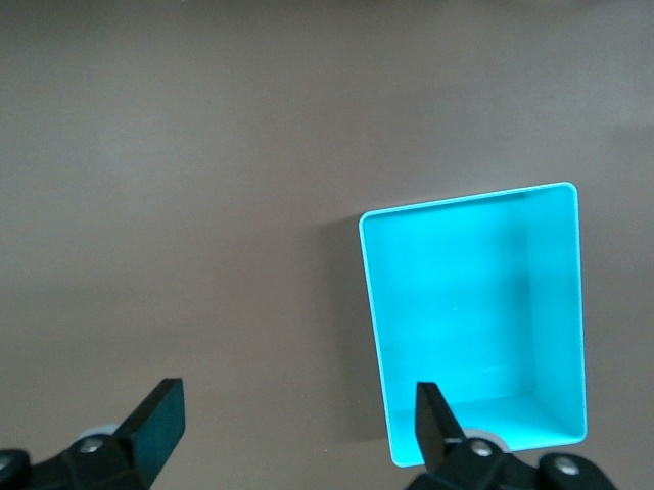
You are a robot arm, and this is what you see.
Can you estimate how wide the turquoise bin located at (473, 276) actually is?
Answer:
10.2 inches wide.
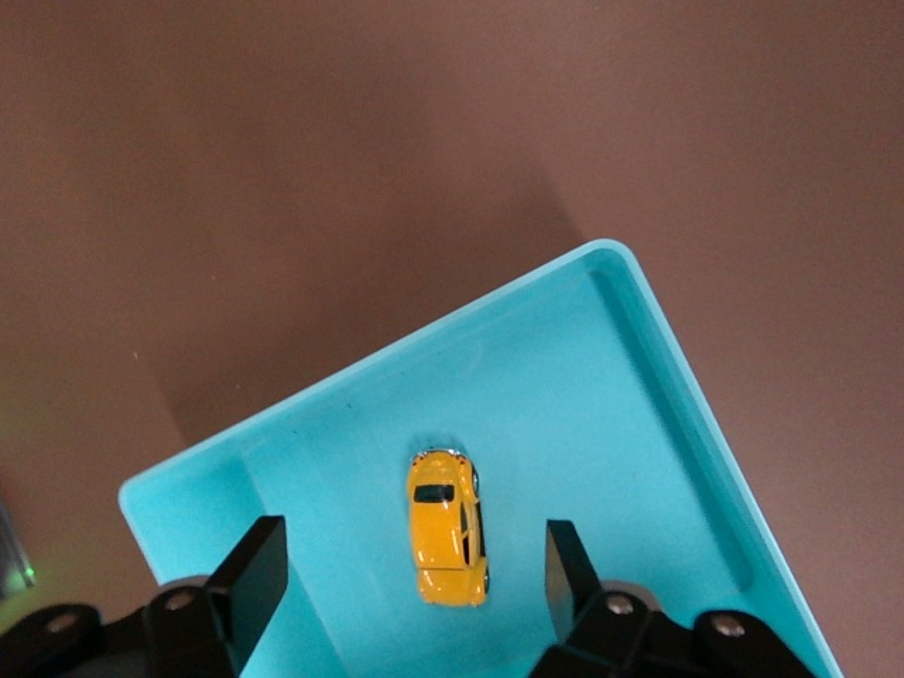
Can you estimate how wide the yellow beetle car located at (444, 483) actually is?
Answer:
1.9 inches wide.
